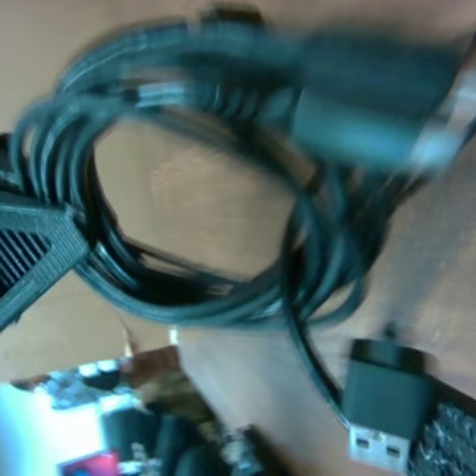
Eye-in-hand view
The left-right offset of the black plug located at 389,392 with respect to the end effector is 3.7 cm right.
